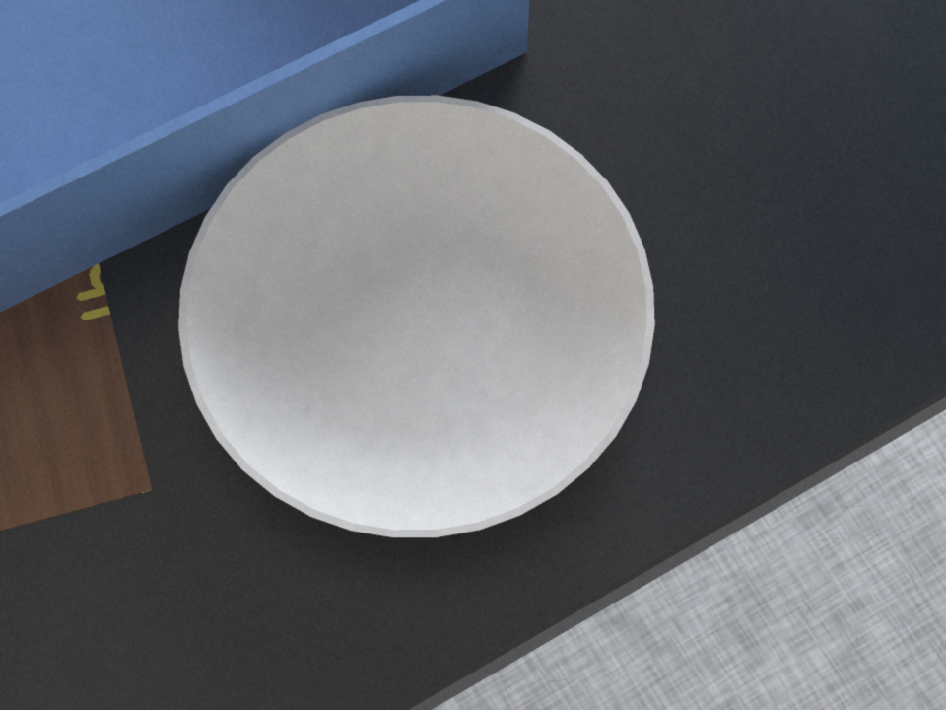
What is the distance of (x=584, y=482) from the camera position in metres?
0.809

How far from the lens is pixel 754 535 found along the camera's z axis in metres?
1.731

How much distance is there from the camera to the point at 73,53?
874 mm

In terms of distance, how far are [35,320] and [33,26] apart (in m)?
0.135

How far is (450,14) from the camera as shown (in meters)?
0.812

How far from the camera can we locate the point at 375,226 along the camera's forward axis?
0.844m

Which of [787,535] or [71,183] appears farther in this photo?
[787,535]

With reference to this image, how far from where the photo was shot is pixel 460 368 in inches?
32.38

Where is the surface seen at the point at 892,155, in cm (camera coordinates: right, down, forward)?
(17.6, -8.4, 85.9)

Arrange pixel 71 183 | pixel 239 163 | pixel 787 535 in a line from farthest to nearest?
pixel 787 535 > pixel 239 163 > pixel 71 183

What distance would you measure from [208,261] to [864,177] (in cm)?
27.5

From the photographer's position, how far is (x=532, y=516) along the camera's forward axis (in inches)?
31.69

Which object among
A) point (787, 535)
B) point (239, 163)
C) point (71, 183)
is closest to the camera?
point (71, 183)

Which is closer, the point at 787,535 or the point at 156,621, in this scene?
the point at 156,621

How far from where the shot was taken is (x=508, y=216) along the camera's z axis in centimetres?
83.9

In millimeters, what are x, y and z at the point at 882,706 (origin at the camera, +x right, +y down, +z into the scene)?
(337, 289, 1680)

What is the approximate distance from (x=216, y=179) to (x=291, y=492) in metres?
0.141

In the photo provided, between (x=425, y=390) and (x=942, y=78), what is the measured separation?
261mm

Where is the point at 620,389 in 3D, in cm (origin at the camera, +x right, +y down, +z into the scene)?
(5.7, 1.3, 79.3)

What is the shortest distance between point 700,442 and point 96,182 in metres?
0.258

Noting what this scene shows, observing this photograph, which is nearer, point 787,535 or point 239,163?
point 239,163

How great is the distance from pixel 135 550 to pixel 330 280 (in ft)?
0.443

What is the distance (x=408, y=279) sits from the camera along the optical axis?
83.6cm
